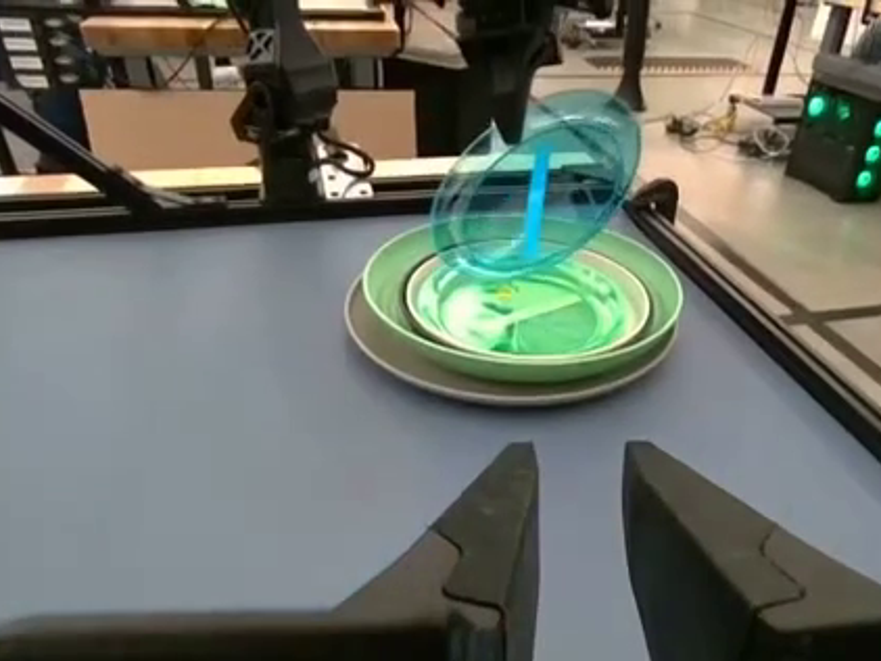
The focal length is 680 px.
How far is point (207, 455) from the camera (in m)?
0.410
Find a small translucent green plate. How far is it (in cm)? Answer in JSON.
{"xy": [568, 311], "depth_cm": 52.7}
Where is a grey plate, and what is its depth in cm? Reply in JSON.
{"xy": [383, 347], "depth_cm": 48.3}
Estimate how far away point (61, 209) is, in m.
0.681
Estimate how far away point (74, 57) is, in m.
1.858
